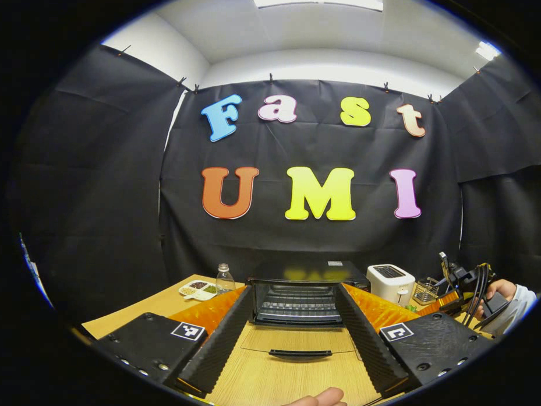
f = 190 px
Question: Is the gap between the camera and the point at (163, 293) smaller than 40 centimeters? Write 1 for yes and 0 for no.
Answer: 0

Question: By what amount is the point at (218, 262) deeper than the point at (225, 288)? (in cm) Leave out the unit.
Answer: 41.1

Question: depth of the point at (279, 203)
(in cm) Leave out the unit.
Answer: 86.7

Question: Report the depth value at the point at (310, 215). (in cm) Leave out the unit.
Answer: 84.0

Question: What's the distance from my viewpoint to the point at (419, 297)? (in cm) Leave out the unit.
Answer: 40.9

